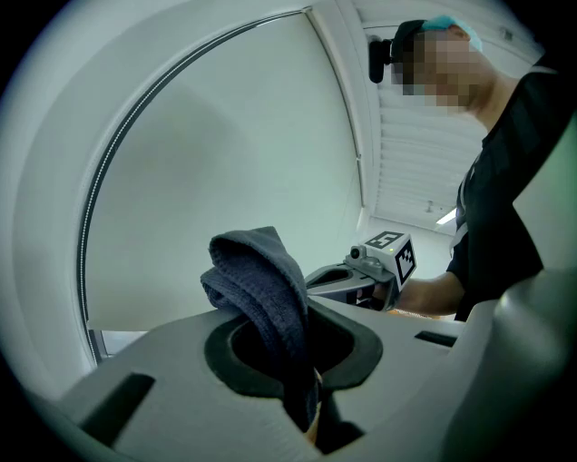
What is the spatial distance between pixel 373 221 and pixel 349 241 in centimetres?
189.9

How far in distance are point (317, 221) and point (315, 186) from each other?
274 mm

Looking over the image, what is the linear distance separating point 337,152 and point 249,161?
0.97 meters

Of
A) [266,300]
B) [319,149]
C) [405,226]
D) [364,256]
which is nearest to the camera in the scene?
[266,300]

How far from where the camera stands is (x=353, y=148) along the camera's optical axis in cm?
148.6

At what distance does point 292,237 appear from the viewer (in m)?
0.76

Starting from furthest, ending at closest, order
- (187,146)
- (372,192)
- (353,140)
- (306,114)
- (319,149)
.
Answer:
(372,192), (353,140), (319,149), (306,114), (187,146)

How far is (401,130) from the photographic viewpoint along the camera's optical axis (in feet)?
4.15

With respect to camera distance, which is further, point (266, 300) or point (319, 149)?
point (319, 149)

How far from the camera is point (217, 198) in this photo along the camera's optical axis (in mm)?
371

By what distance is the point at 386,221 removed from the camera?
3.50 meters

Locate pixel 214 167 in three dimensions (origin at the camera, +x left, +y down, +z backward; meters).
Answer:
(0.210, -0.180, -0.341)

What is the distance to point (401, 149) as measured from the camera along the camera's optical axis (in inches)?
60.80

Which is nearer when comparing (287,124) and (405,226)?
(287,124)

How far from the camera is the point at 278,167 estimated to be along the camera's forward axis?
21.89 inches

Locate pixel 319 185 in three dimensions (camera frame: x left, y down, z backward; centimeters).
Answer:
(-22.0, -31.9, -92.0)

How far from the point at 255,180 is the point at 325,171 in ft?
2.20

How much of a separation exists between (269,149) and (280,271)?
537 mm

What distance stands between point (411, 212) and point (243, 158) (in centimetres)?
415.4

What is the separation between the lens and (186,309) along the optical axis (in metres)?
0.33

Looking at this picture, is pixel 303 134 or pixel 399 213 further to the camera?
pixel 399 213

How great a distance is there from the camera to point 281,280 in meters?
0.08

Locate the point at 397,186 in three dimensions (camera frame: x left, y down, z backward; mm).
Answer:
(-2276, -916, -2333)
